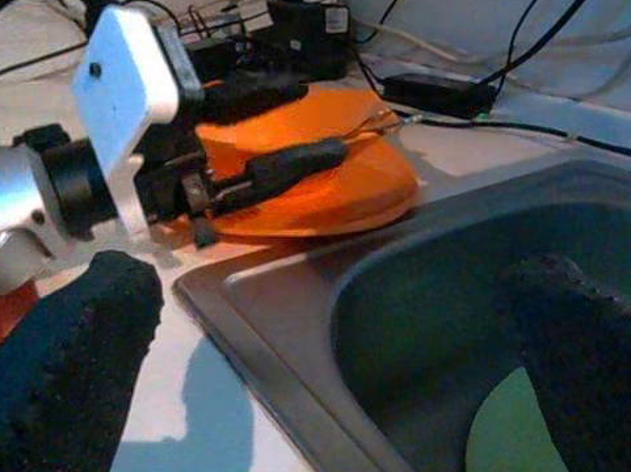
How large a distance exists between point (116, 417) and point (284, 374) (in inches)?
7.29

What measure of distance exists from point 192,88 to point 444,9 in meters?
0.560

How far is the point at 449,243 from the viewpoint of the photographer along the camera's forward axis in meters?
0.393

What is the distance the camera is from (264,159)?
0.899 ft

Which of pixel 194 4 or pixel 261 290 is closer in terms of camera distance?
pixel 261 290

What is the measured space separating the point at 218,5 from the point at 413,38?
0.365 meters

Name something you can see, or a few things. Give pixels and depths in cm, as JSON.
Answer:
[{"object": "orange plate", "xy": [336, 198], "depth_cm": 40.5}]

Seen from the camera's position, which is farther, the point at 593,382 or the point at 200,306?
the point at 200,306

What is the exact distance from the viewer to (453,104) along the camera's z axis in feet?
2.051

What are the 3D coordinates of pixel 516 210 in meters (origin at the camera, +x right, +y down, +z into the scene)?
(0.157, -0.020, 0.421)

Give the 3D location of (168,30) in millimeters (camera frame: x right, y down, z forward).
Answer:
(-57, -79, 199)

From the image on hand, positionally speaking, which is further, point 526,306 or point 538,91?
point 538,91

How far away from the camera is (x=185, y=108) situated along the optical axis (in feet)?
0.628

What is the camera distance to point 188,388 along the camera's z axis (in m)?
0.258

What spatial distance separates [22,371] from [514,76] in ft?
2.070

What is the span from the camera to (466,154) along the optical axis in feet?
1.707

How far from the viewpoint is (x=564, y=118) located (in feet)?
1.842

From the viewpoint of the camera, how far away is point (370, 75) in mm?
784
